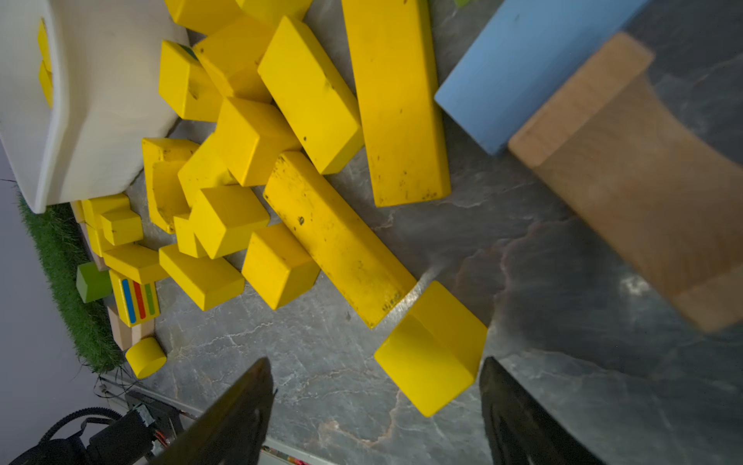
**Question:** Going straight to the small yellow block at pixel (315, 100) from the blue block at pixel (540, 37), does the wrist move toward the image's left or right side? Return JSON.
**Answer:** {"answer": "left"}

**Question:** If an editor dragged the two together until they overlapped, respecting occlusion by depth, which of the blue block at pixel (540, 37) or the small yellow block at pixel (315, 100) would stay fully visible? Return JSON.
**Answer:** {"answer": "the blue block"}

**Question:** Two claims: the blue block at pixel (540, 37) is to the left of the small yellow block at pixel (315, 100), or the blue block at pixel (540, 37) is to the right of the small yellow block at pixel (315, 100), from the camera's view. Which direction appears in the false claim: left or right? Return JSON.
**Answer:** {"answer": "left"}

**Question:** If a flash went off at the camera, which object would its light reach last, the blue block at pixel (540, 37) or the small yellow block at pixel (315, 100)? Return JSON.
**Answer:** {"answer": "the small yellow block"}

